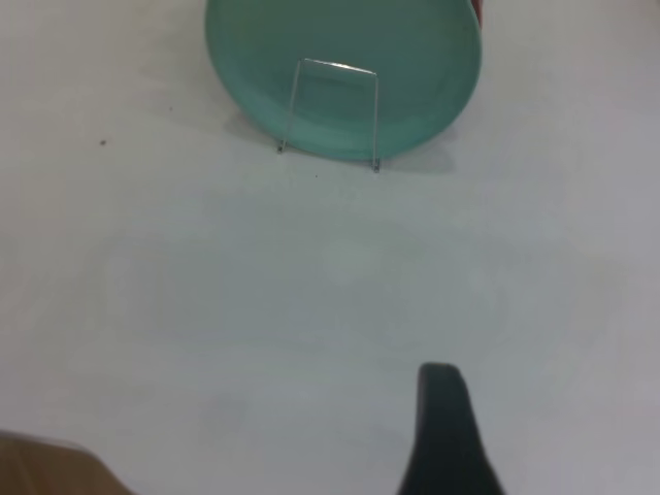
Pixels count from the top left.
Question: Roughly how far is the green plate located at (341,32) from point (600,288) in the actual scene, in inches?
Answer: 11.3 in

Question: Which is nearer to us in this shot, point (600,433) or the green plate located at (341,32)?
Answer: point (600,433)

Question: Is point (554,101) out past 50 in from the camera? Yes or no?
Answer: no

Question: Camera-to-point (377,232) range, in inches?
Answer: 20.0 in

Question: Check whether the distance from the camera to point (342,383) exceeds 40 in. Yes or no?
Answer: no

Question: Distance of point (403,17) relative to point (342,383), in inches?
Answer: 11.2 in

